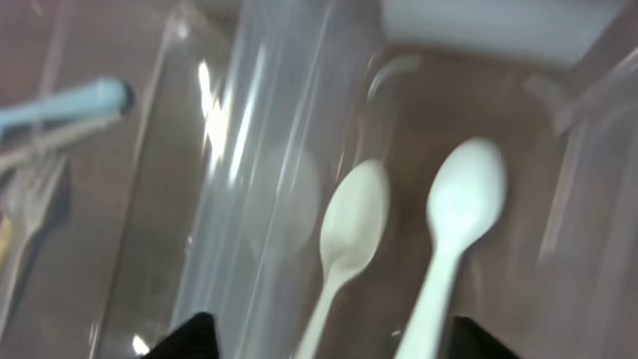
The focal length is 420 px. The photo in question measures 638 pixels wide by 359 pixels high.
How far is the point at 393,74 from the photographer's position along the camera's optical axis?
22.9 cm

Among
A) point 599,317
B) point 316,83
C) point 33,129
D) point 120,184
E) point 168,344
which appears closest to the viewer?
point 168,344

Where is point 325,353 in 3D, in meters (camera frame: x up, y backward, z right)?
(-0.097, -0.230, 0.004)

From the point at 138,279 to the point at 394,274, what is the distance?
164 millimetres

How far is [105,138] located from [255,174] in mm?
114

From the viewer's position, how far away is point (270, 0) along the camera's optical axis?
254 mm

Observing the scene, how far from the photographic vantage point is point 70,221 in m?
0.29

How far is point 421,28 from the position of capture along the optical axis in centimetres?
20.7

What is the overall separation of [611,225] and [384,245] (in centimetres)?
11.1

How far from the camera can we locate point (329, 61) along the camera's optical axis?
0.790 feet

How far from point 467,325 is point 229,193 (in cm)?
19.1

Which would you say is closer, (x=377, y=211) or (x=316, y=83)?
(x=377, y=211)

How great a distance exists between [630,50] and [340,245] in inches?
6.82

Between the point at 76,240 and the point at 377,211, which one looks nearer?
the point at 377,211

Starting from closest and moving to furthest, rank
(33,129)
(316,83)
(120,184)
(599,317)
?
(599,317) → (316,83) → (120,184) → (33,129)

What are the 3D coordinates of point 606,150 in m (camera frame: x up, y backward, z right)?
(0.014, -0.195, 0.140)

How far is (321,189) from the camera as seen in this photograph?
0.780 feet

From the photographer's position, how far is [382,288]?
22.3 cm

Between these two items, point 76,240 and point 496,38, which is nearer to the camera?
point 496,38

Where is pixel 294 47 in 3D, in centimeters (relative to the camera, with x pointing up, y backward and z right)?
(7.8, -24.8, -1.4)

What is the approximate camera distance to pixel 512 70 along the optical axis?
210 millimetres

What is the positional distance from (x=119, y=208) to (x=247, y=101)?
4.46 inches

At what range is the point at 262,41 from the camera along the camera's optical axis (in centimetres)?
25.4
